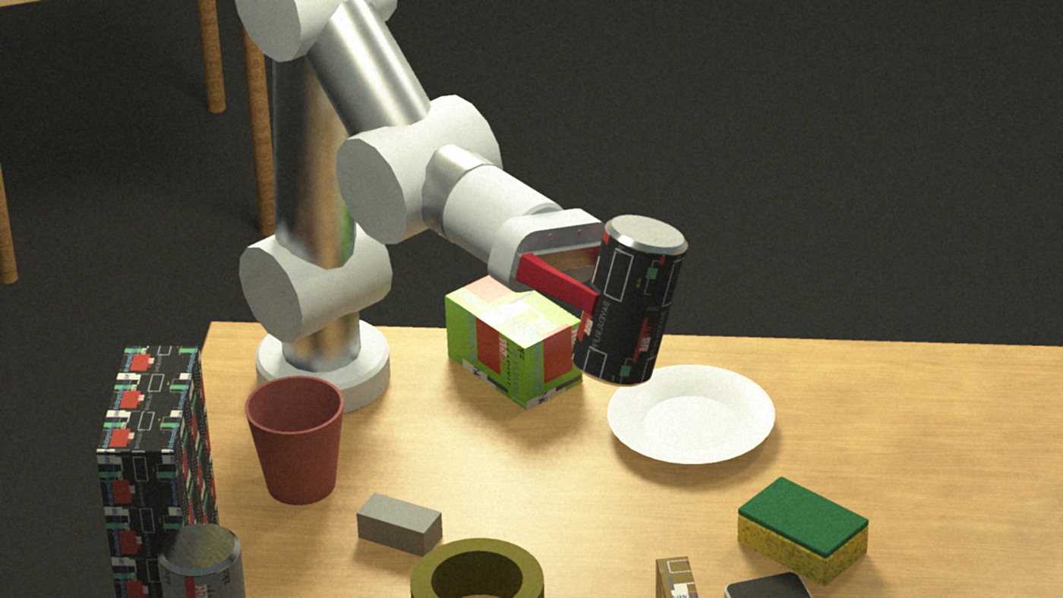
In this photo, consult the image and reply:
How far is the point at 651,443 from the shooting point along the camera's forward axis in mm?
2467

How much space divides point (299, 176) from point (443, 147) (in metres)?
0.192

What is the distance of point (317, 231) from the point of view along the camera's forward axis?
2.433 m

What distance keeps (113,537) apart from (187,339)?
153.2 centimetres

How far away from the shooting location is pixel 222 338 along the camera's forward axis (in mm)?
2637

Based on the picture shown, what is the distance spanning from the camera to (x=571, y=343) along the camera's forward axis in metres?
2.527

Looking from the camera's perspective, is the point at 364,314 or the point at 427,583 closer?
the point at 427,583

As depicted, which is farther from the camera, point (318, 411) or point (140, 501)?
point (318, 411)

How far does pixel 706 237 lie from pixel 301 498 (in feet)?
5.238

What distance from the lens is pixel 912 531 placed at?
7.764 feet

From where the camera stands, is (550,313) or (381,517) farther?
(550,313)

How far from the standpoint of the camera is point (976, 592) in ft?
7.537

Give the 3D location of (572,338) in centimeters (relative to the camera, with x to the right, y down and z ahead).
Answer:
(3.8, 3.7, 252.5)

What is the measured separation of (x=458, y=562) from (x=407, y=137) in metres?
0.358

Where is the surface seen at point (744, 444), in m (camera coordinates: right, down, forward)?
(0.191, 0.131, 2.454)

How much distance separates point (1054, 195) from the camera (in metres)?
3.992

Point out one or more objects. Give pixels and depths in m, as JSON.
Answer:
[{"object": "can", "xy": [629, 300], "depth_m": 2.107}, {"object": "box", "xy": [512, 341], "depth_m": 2.499}]

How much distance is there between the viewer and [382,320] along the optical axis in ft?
12.345
